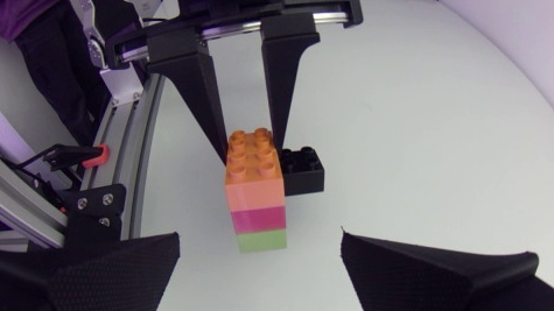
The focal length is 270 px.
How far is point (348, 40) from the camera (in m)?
0.469
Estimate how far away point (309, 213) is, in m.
0.272
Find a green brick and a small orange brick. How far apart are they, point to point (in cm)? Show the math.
Green brick: pixel (259, 241), depth ~ 16.0 cm
Small orange brick: pixel (254, 184), depth ~ 13.9 cm
Difference across the image ~ 3.6 cm
Depth difference = 16.0 - 13.9 = 2.1 cm
Distance = sqrt(difference across the image**2 + depth difference**2) = sqrt(3.6**2 + 2.1**2) = 4.2 cm
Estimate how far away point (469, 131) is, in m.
0.312
